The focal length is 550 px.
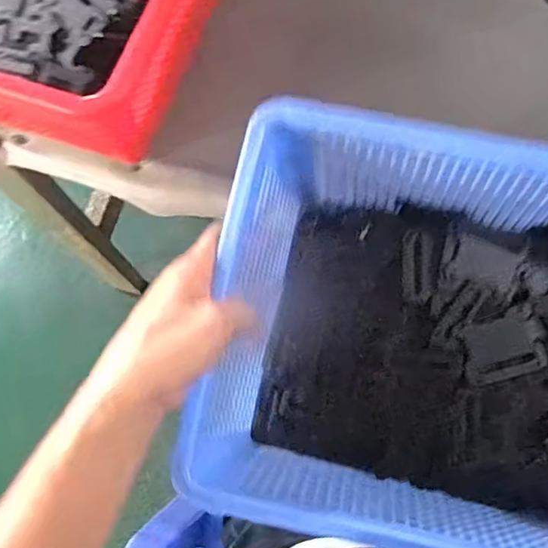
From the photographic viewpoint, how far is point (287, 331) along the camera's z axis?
393 mm

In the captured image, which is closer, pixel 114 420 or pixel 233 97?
pixel 114 420

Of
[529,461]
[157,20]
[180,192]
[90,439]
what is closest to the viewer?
[90,439]

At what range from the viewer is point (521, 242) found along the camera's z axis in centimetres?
36.4

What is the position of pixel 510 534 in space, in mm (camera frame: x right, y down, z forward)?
(140, 154, 306)

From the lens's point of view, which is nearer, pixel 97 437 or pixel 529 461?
pixel 97 437

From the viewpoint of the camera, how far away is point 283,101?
0.334 m

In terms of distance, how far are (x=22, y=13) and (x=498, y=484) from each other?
478 millimetres

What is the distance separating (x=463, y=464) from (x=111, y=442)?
0.714ft

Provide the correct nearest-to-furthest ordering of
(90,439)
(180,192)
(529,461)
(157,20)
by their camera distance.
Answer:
(90,439) → (529,461) → (157,20) → (180,192)

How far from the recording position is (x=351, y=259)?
386 mm

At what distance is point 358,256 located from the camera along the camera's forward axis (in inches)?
15.13

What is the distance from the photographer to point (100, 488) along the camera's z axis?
29.2 centimetres

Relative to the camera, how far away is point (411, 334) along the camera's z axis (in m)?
0.366

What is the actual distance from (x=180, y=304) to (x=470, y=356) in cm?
18.9

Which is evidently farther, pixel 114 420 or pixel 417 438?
pixel 417 438

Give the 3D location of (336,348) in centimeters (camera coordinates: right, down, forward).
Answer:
(4.5, 5.3, 38.1)

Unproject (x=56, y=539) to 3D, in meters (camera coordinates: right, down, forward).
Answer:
(-0.109, 0.135, 0.282)

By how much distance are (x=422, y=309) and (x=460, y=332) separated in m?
0.030

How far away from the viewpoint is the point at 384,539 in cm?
28.4

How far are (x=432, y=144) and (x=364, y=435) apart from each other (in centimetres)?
19.7

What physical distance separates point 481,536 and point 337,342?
0.494ft

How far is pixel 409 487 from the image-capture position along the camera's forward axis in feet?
1.134
